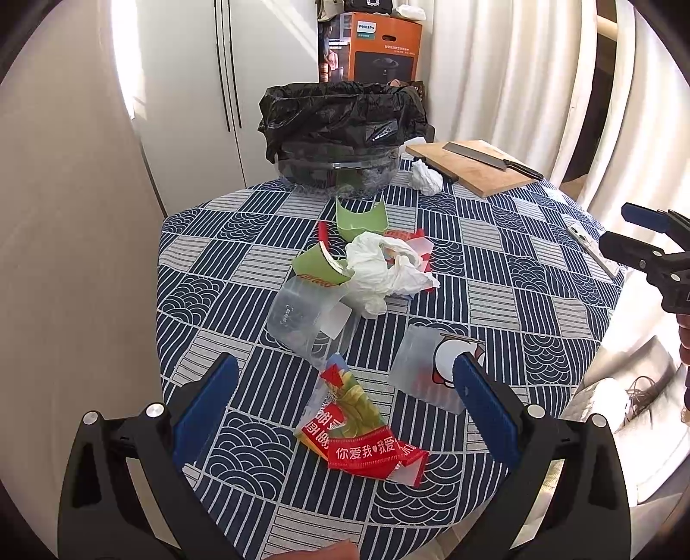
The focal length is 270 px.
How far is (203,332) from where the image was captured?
0.881 ft

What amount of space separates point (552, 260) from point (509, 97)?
0.887 m

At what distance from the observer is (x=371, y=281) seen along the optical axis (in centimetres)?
24.4

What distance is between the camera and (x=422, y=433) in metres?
0.204

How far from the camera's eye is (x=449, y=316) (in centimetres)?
29.0

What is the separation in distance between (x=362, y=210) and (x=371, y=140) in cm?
12.1

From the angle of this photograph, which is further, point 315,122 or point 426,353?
point 315,122

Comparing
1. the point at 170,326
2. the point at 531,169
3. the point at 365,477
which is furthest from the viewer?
the point at 531,169

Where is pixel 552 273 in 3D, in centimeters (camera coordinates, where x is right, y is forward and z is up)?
(34.4, 34.0, 1.1)

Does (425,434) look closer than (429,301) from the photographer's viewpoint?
Yes

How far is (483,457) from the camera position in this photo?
7.09 inches

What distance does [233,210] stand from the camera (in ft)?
1.405

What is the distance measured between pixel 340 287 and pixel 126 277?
0.671 m

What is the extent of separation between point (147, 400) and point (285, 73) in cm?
149.6

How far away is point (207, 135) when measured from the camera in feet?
3.563

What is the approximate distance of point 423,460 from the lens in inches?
6.75

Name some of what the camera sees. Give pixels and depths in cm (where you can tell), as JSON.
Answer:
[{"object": "bin", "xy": [341, 129], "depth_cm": 31.1}, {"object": "crumpled tissue", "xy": [384, 272], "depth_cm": 25.2}, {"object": "flattened clear cup", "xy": [431, 366]}, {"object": "red wrapper", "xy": [358, 427], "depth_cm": 19.0}]

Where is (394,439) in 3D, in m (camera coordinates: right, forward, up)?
(0.034, 0.154, -0.107)
